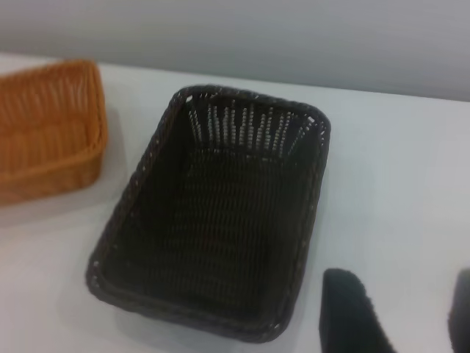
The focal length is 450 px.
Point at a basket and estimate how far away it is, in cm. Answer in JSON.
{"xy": [203, 245], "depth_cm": 54.1}
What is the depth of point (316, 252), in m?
0.539
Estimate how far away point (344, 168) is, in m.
0.611
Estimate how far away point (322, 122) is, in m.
0.547
